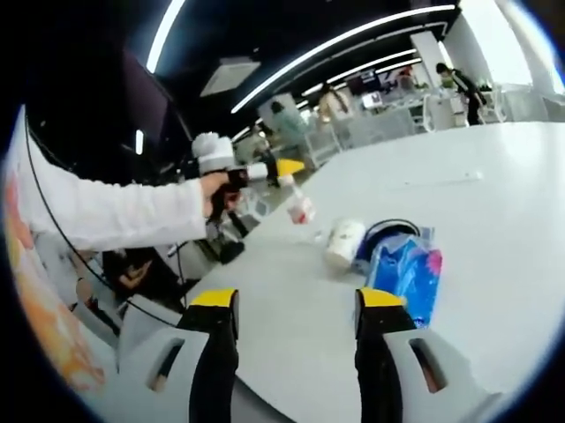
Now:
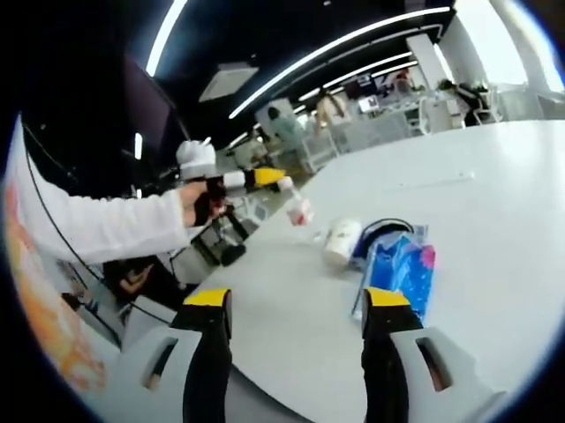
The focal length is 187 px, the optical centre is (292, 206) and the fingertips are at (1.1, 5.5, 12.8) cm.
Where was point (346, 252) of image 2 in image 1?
[349, 254]
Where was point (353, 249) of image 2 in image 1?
[356, 251]
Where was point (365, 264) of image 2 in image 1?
[368, 268]
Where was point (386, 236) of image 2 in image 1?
[391, 239]
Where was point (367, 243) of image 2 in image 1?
[371, 245]
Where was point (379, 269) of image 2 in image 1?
[383, 273]
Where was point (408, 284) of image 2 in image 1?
[413, 290]
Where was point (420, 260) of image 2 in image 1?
[426, 265]
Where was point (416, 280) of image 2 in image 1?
[421, 286]
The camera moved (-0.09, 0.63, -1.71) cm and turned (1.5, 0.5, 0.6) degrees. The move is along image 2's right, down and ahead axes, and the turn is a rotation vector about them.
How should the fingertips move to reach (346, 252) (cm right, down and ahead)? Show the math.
Match in image 1: (349, 254)
Lens distortion: small
Without the rotation = (349, 254) rotated by (-1.5, -0.5, -0.6) degrees = (348, 259)
Parallax in y = 259 - 252 = 7 px, too small to triangulate
Depth by eye: about 31.0 cm
Right of the camera: about 9.4 cm
Down from the camera: about 8.1 cm
From the fingertips = (right, down, depth) - fingertips = (9.4, 8.1, 31.0) - (1.1, 5.5, 12.8) = (8.3, 2.6, 18.2) cm
Between the fingers? no
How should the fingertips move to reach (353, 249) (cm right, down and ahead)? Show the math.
Match in image 1: (356, 251)
Lens distortion: small
Without the rotation = (356, 251) rotated by (-1.5, -0.5, -0.6) degrees = (355, 255)
Parallax in y = 255 - 249 = 6 px, too small to triangulate
Depth by eye: about 32.4 cm
Right of the camera: about 11.2 cm
Down from the camera: about 8.0 cm
From the fingertips = (right, down, depth) - fingertips = (11.2, 8.0, 32.4) - (1.1, 5.5, 12.8) = (10.1, 2.5, 19.6) cm
Between the fingers? no
